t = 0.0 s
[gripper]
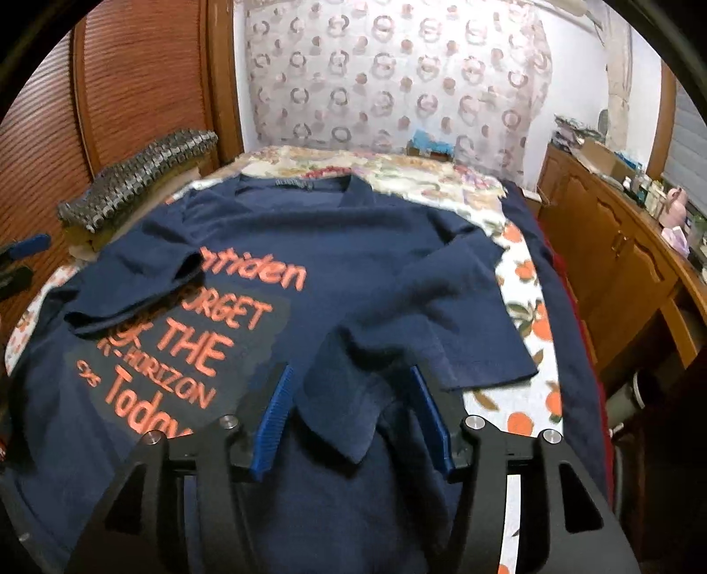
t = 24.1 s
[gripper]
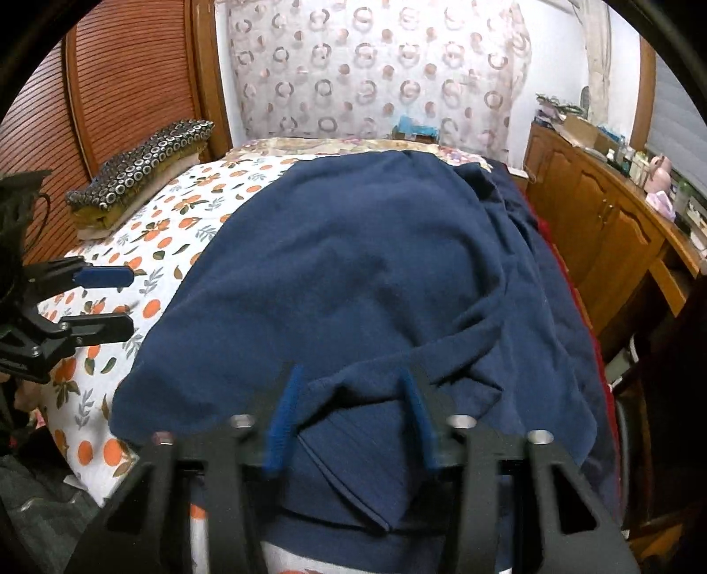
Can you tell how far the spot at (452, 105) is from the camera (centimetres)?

147.1cm

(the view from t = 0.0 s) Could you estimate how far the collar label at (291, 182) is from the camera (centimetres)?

31.8cm

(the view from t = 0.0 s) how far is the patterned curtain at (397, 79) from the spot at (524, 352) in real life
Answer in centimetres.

200.2cm

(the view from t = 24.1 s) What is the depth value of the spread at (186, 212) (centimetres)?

36.8cm

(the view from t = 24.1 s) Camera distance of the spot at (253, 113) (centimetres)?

178.3cm

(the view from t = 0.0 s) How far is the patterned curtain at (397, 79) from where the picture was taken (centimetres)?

140.6cm

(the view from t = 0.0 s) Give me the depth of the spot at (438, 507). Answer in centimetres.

9.1cm

